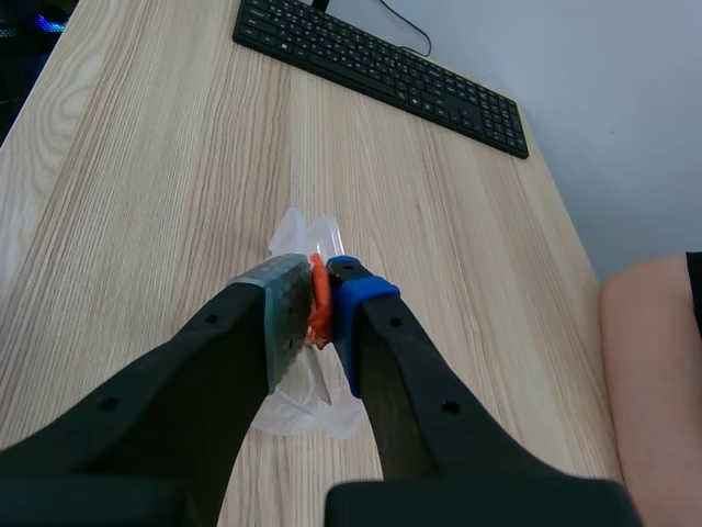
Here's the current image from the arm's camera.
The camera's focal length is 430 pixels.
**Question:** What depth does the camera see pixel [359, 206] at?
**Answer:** 0.404 metres

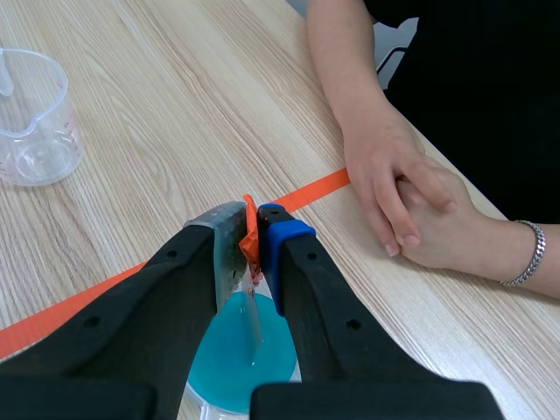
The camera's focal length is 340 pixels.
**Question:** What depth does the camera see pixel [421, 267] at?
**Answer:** 0.341 metres

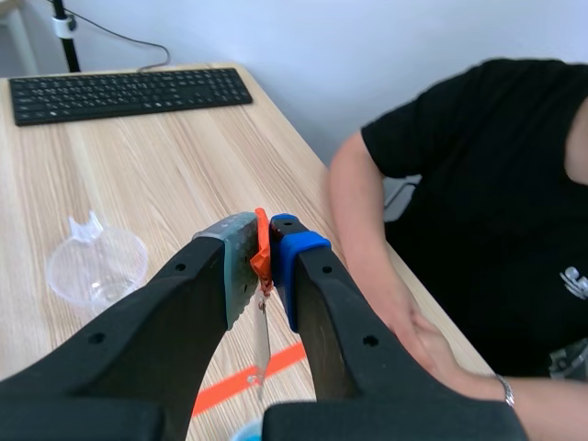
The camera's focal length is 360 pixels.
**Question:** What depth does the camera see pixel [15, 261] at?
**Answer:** 0.435 metres

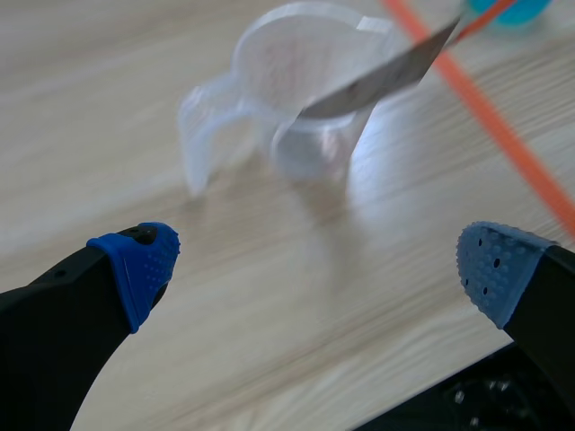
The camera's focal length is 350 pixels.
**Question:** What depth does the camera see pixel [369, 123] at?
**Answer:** 0.285 metres

